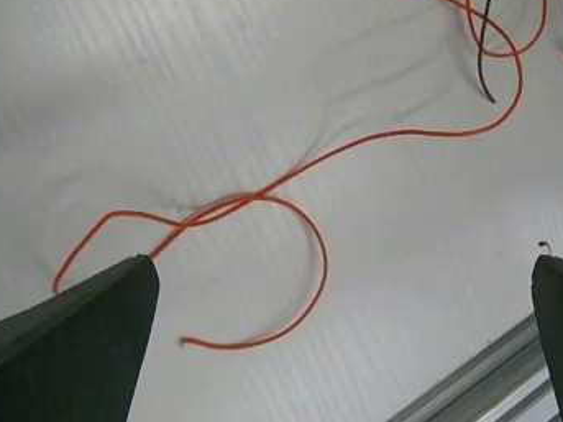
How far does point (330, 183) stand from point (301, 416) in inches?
4.56

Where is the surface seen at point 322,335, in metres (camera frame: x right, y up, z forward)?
(0.017, -0.059, 0.304)

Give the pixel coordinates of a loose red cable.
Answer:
(404, 132)

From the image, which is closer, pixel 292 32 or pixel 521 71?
pixel 292 32

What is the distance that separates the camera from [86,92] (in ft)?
0.77

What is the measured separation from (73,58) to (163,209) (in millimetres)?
65

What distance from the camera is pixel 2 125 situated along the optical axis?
8.91 inches

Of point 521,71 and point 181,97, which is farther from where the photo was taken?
point 521,71

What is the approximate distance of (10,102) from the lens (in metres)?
0.23

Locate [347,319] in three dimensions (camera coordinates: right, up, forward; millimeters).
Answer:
(29, -52, 308)

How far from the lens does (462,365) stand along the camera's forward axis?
0.35 meters

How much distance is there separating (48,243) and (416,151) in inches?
6.43

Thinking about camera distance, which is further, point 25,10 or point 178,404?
point 178,404

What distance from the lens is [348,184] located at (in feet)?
0.94

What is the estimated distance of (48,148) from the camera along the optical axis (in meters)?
0.23

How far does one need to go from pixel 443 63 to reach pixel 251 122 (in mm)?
98

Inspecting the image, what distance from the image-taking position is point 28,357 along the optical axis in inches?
3.74

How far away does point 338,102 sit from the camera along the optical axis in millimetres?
276
